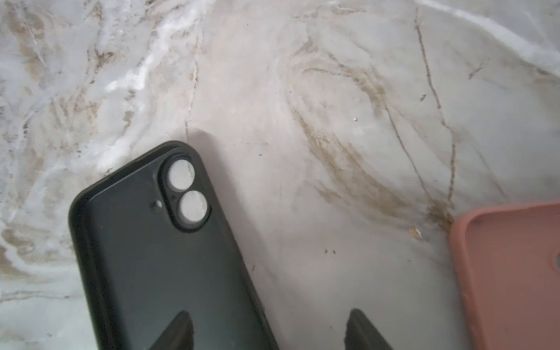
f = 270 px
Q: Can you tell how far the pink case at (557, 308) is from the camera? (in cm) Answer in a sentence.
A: The pink case at (557, 308) is at a depth of 11.1 centimeters.
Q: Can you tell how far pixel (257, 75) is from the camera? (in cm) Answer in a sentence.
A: Pixel (257, 75) is at a depth of 15.2 centimeters.
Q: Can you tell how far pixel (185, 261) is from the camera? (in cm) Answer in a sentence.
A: Pixel (185, 261) is at a depth of 13.1 centimeters.
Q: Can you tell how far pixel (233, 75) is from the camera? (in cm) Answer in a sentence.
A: Pixel (233, 75) is at a depth of 15.3 centimeters.
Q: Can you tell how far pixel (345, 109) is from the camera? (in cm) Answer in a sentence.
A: Pixel (345, 109) is at a depth of 14.2 centimeters.
